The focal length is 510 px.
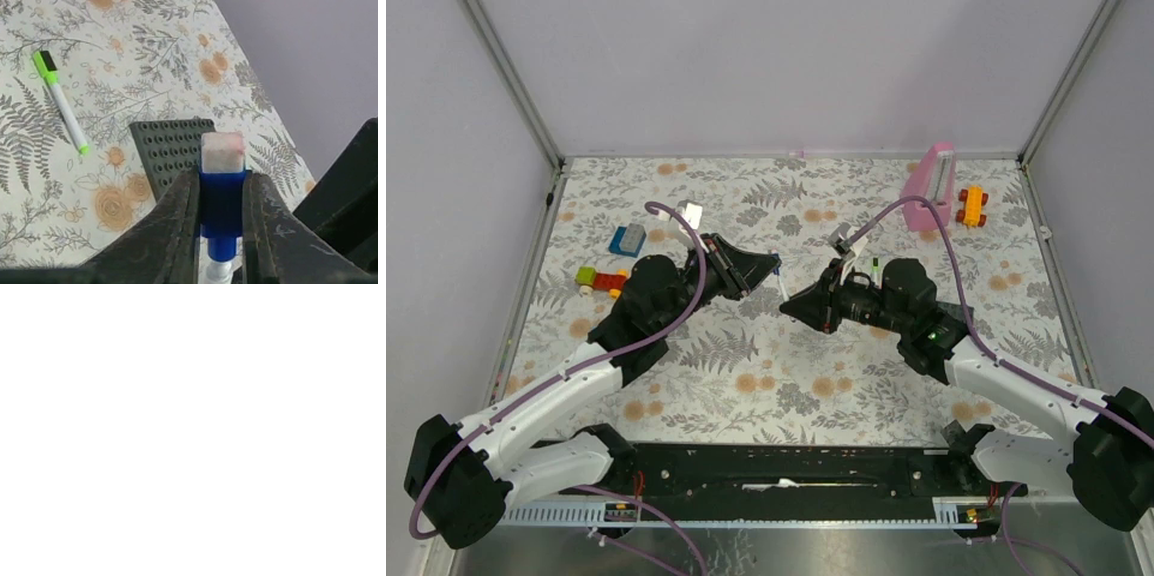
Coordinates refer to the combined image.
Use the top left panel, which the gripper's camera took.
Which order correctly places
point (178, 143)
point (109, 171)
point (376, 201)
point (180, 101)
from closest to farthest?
1. point (376, 201)
2. point (109, 171)
3. point (178, 143)
4. point (180, 101)

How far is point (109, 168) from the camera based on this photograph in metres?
0.502

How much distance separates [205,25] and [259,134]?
181mm

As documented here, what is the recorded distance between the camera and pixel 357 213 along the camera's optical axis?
0.672ft

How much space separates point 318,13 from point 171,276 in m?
0.739

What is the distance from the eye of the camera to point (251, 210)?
0.357ft

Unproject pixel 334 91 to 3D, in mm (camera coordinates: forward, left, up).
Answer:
(769, -228, 79)

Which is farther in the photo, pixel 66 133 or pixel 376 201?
pixel 66 133

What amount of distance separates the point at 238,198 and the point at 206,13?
65.7 cm

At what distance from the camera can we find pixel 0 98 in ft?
1.486

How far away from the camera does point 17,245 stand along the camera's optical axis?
0.407 metres

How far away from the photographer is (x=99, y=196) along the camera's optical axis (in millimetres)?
480

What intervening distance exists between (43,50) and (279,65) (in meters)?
0.421

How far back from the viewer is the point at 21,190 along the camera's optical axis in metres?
0.430

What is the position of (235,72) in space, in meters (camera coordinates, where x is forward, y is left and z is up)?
(0.739, -0.070, 0.102)

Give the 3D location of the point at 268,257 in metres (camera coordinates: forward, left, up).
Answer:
(0.083, -0.013, -0.019)

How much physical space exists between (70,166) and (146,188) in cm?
8.6

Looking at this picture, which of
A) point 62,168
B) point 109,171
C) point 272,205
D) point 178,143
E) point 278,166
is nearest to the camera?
point 272,205

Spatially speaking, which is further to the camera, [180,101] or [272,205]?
[180,101]

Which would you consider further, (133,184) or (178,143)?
(178,143)

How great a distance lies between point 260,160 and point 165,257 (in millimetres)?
611

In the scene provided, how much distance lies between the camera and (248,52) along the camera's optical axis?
83.5 centimetres

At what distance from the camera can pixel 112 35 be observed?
58.7cm
